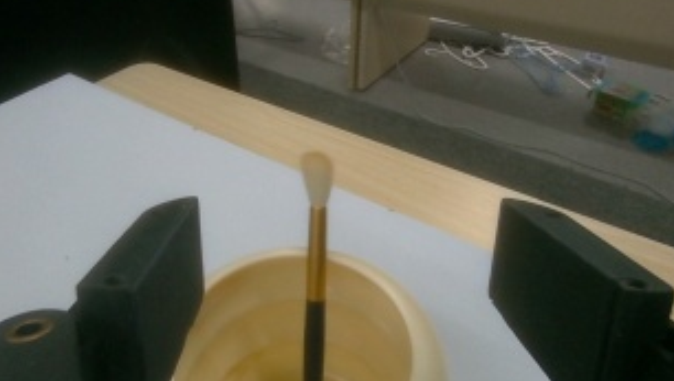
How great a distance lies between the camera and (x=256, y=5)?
250.9 cm

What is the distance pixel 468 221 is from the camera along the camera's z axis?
14.77 inches

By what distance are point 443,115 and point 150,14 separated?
1.081m

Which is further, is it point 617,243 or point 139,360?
point 617,243

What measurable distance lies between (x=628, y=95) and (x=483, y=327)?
5.717 feet

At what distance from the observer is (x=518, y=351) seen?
0.886 ft

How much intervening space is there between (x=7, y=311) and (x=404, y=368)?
0.251 meters

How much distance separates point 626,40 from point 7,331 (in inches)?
62.26

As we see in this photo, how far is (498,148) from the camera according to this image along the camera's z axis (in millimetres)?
1632

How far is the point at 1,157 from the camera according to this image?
386 mm

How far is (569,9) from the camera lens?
1.365 m

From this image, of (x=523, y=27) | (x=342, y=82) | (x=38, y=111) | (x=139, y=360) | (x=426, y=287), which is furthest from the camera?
(x=342, y=82)

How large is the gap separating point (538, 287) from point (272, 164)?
31.8 centimetres

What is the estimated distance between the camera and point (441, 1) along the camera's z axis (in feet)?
4.986

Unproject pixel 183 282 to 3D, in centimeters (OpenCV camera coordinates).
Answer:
(-2.8, 1.7, 8.5)

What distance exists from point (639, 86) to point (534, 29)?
0.643 meters

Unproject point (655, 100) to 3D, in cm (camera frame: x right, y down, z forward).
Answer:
(111.3, -31.6, 175.7)

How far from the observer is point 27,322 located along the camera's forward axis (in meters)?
0.061

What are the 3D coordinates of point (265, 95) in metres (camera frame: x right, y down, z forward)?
(-0.279, -0.366, 1.844)

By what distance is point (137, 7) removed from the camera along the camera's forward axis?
100.1cm

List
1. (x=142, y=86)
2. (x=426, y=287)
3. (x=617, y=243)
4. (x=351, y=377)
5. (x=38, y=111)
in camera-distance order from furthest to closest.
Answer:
(x=142, y=86) → (x=38, y=111) → (x=617, y=243) → (x=426, y=287) → (x=351, y=377)

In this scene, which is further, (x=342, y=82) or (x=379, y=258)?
(x=342, y=82)

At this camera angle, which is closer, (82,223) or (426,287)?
(426,287)
